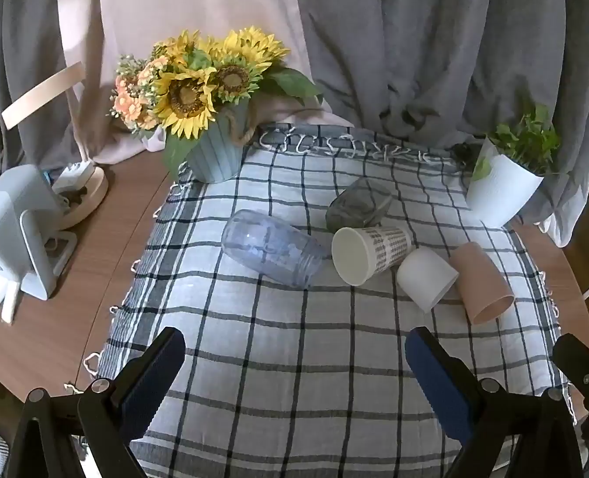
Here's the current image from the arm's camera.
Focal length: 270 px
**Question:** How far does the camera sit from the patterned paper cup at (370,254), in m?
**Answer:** 0.298 m

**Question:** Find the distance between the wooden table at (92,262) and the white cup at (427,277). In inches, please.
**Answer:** 19.6 in

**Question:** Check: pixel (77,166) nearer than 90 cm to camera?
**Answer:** Yes

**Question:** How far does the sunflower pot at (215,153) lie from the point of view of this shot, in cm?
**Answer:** 42.0 cm

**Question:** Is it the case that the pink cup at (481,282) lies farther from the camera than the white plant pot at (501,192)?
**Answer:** No

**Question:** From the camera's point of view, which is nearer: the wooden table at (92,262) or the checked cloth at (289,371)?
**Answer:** The checked cloth

